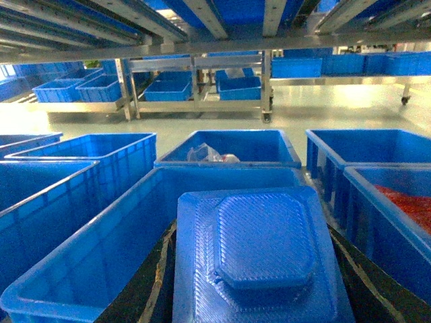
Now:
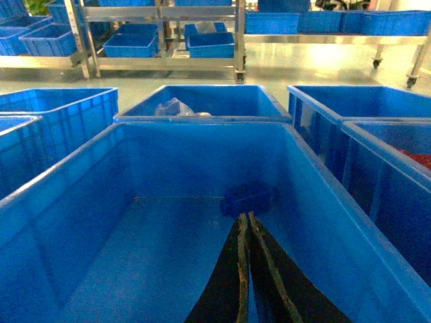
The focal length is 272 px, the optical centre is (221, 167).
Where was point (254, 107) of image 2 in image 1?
[275, 148]
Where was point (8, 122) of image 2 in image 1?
[76, 166]
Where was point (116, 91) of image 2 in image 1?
[155, 136]
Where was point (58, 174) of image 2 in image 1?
[116, 208]
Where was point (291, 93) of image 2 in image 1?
[308, 137]
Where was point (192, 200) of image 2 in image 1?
hidden
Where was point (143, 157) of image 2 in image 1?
[176, 195]
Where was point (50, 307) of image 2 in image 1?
hidden
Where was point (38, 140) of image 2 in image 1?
[96, 179]
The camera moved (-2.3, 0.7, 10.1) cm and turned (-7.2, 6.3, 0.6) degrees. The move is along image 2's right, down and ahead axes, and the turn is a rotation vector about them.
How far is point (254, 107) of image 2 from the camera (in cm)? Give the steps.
Same point in image 1: (275, 148)
Lens distortion: small
With the camera's turn undone = (275, 148) rotated by (7.2, -6.3, -0.6) degrees = (245, 113)
Disparity in x = 245 - 254 = -9 px, too small to triangulate
Depth by eye ≈ 90.4 cm
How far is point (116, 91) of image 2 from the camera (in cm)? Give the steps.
Same point in image 1: (155, 136)
Lens distortion: small
With the camera's turn undone = (155, 136) rotated by (7.2, -6.3, -0.6) degrees = (120, 100)
Disparity in y = 100 - 91 = 9 px, too small to triangulate
Depth by eye ≈ 92.8 cm
